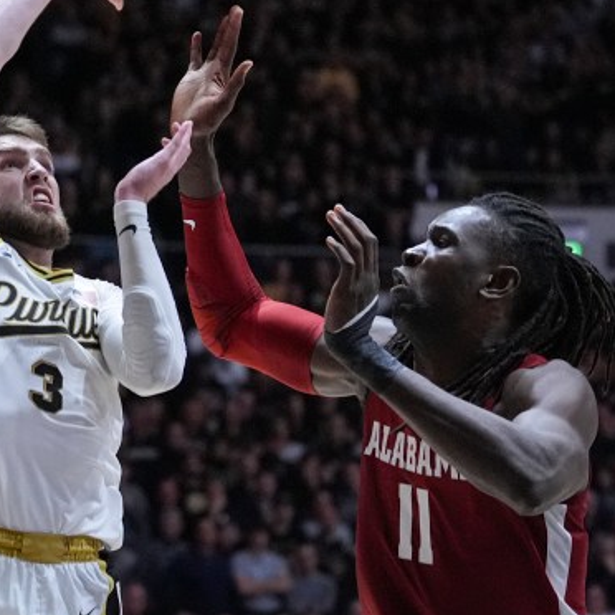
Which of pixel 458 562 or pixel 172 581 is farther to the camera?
pixel 172 581

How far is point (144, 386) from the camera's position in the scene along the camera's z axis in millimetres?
4466

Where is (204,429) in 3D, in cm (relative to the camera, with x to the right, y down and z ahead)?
(-77, 90, 1369)

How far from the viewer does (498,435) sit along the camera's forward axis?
3.87 meters

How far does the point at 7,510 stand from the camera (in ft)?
14.5

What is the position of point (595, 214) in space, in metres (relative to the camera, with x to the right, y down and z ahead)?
(2.75, -0.89, 17.73)

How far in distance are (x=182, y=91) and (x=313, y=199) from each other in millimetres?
11008

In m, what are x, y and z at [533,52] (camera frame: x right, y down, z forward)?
(2.41, -2.73, 19.75)

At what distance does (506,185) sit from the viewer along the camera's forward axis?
56.8 ft

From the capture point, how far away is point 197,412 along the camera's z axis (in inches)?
535

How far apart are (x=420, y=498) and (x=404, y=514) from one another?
0.20 feet

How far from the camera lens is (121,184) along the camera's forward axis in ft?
15.1

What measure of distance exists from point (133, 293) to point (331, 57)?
14.2 m

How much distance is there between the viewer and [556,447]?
393 cm

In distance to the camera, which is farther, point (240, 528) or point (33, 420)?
point (240, 528)

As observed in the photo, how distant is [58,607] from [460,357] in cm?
113

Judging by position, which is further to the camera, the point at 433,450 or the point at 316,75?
the point at 316,75

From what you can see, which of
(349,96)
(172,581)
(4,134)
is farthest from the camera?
(349,96)

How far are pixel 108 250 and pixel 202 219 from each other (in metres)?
9.21

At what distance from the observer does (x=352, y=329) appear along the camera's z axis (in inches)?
157

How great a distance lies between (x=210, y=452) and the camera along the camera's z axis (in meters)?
13.5

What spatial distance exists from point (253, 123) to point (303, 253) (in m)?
2.05

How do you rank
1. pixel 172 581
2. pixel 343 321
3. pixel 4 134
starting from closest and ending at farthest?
1. pixel 343 321
2. pixel 4 134
3. pixel 172 581
